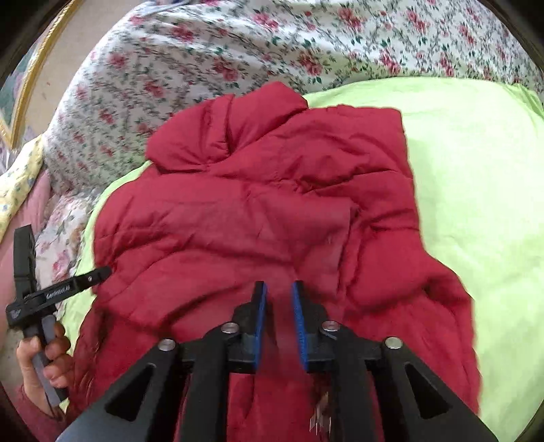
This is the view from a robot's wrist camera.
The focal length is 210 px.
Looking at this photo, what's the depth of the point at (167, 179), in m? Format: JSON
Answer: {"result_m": 0.17}
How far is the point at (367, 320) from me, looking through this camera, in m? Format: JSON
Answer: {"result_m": 0.11}
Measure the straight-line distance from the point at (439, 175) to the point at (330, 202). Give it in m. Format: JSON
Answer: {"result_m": 0.14}
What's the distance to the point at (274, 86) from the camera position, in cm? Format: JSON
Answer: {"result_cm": 24}
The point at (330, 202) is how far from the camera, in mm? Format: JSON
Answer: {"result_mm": 122}
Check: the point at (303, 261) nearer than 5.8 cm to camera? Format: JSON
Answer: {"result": false}
